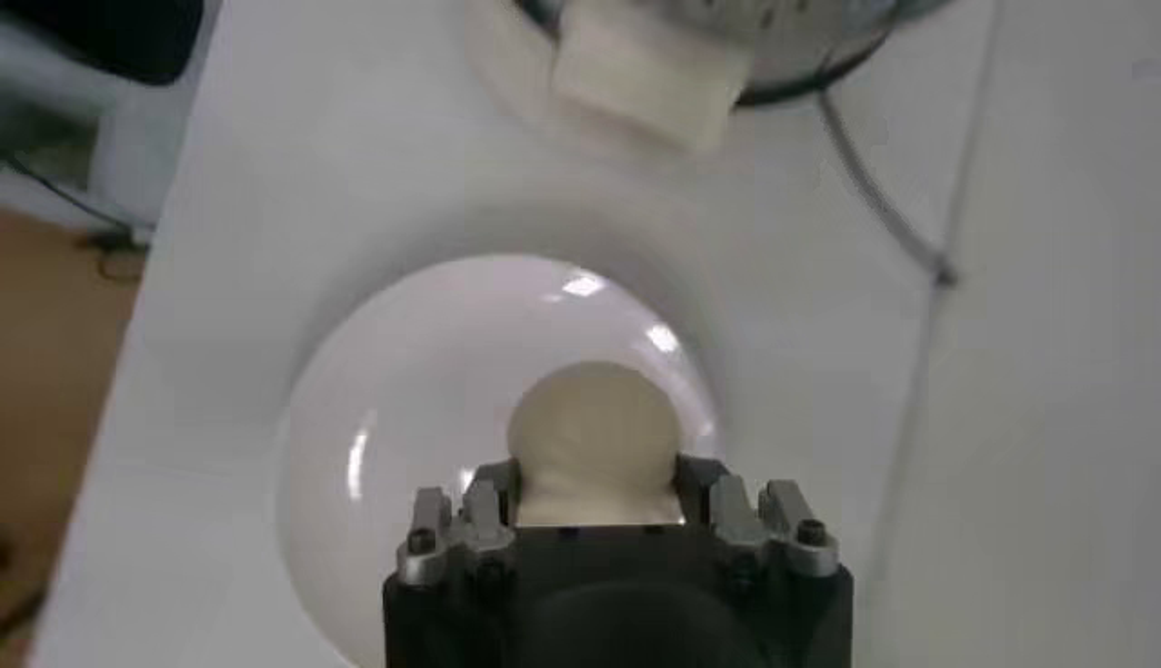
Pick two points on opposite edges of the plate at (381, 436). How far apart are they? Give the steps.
Actual size ≈ 29.6 cm
Opposite edges: (281, 539), (652, 311)
Apparent size = √((652 − 281)² + (539 − 311)²) = 435 px
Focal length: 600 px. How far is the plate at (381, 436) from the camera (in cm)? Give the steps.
Depth = focal length × actual size ÷ apparent size = 600 × 29.6 ÷ 435 = 40.8 cm
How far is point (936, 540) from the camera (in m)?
0.48
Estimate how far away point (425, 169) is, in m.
0.43
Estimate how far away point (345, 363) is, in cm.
40.3
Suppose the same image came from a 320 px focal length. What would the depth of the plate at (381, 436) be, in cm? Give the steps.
Depth = focal length × actual size ÷ apparent size = 320 × 29.6 ÷ 435 = 21.8 cm
